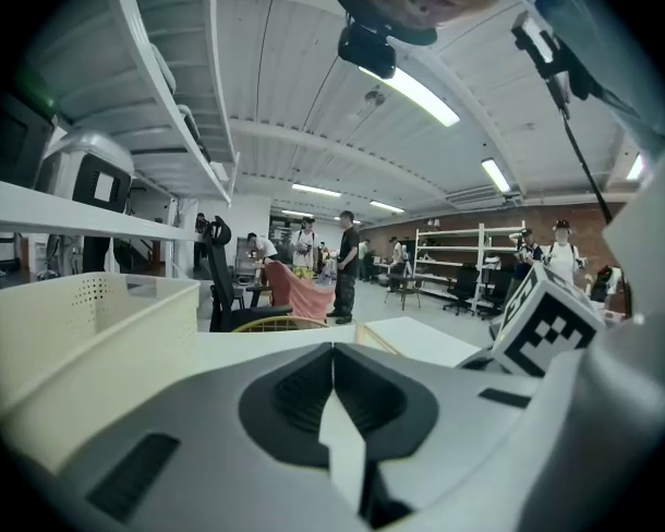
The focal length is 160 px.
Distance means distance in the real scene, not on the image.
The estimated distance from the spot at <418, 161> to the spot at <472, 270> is 2.5 m.
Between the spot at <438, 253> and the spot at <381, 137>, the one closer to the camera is the spot at <381, 137>.
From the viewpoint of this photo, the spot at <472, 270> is 2.9 m away.
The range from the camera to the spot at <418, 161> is 2.5 m.
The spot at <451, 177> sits 2.7 m from the camera.
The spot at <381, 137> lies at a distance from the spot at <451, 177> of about 1.9 m.
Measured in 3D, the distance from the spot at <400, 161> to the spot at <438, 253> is 2.8 m.
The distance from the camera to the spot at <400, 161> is 2.6 m.
